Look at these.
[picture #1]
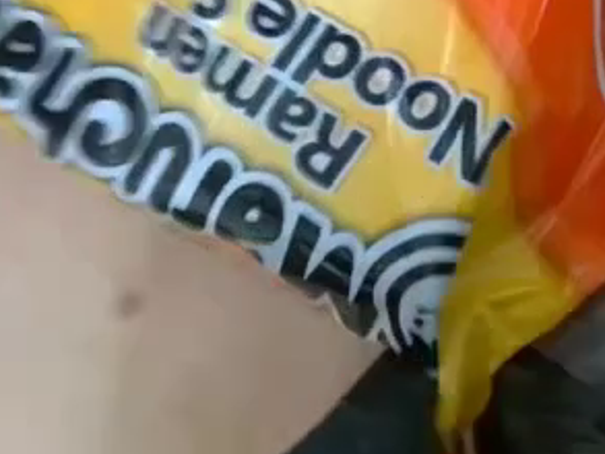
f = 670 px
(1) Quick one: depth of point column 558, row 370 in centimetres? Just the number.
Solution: 8.1
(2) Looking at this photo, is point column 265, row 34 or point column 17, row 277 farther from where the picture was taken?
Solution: point column 17, row 277
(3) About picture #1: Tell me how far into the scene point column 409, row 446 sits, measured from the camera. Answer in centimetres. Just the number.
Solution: 6.4
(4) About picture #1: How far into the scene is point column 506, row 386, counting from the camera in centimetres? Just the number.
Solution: 7.9
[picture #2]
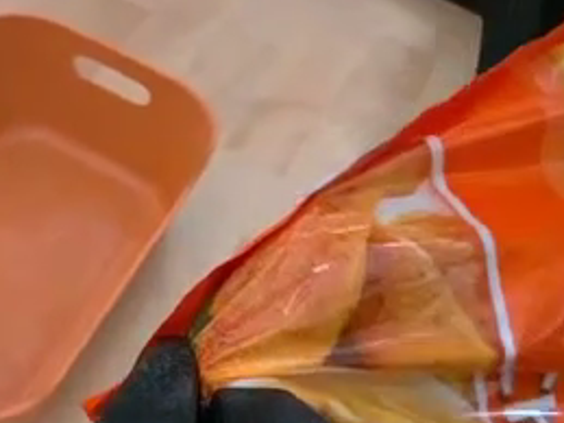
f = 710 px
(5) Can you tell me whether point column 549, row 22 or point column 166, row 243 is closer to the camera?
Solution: point column 549, row 22
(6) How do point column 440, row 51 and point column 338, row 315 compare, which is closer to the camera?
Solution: point column 338, row 315
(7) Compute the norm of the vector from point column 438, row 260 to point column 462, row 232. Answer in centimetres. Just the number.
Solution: 0.6
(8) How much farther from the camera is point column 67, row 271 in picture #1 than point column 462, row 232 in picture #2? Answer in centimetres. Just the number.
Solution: 2.3
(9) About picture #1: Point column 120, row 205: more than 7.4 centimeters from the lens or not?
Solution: Yes.
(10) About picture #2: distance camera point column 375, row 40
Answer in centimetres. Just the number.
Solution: 54.5
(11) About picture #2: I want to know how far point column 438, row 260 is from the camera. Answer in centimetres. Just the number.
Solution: 11.0
